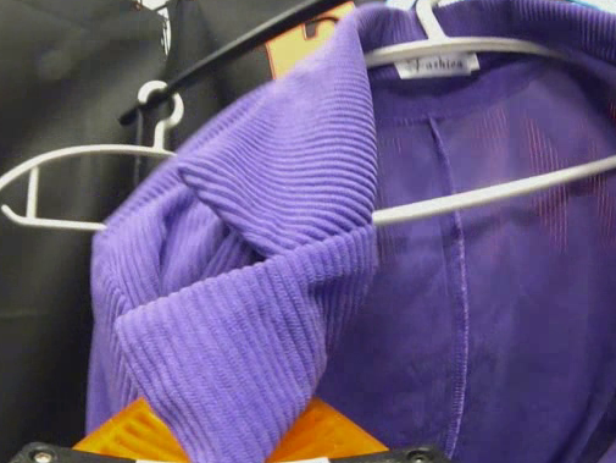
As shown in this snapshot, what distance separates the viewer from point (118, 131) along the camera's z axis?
0.87 metres

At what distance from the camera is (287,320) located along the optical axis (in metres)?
0.10

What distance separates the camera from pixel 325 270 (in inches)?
4.25

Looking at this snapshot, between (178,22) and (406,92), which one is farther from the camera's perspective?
(178,22)

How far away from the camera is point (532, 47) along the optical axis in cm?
17.7

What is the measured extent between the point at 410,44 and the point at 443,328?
173mm

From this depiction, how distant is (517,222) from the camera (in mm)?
198

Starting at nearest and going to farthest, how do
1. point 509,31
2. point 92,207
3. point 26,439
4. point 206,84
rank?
point 509,31 → point 26,439 → point 92,207 → point 206,84

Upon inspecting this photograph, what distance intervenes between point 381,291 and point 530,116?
140 mm

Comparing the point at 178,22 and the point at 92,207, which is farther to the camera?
the point at 178,22

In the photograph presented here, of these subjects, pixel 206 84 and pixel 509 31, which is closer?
pixel 509 31

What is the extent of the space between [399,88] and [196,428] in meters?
0.20

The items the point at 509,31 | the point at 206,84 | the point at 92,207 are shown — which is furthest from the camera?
the point at 206,84

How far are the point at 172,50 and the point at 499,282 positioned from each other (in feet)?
3.91

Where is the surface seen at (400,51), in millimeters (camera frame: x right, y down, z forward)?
(54, -106, 187)

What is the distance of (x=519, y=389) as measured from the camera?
0.18 metres

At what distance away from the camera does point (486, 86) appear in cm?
19.9

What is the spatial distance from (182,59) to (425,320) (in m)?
1.12

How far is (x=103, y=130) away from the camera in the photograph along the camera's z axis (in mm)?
821

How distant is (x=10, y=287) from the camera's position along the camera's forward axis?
578 mm

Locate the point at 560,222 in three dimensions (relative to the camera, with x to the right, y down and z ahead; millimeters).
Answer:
(140, 1, 182)

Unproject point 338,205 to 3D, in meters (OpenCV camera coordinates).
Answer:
(0.009, -0.009, 0.118)

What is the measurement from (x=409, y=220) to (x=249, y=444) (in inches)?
5.88
